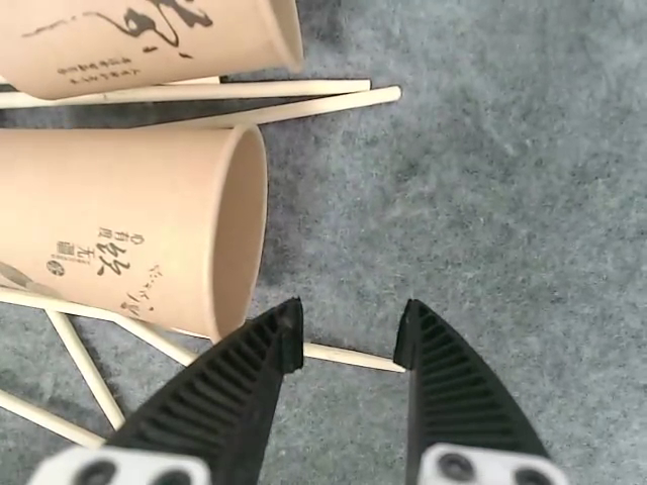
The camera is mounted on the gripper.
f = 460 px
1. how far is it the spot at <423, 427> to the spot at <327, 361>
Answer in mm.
As the crow flies, the spot at <423, 427> to the spot at <327, 361> is 118 mm.
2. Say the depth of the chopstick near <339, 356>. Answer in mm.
The range from the camera to the chopstick near <339, 356> is 197 mm.
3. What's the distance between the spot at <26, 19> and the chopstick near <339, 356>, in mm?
The estimated distance from the chopstick near <339, 356> to the spot at <26, 19> is 159 mm.
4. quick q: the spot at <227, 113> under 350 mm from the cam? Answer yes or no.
yes
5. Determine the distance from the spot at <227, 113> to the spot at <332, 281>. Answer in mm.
Measured point to point, the spot at <227, 113> and the spot at <332, 281> are 81 mm apart.
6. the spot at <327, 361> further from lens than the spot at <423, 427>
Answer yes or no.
yes
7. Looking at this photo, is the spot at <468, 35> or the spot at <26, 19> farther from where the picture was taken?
Of the spot at <468, 35> and the spot at <26, 19>, the one sitting further away is the spot at <468, 35>.
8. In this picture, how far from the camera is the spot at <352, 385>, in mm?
The spot at <352, 385> lies at roughly 203 mm from the camera.
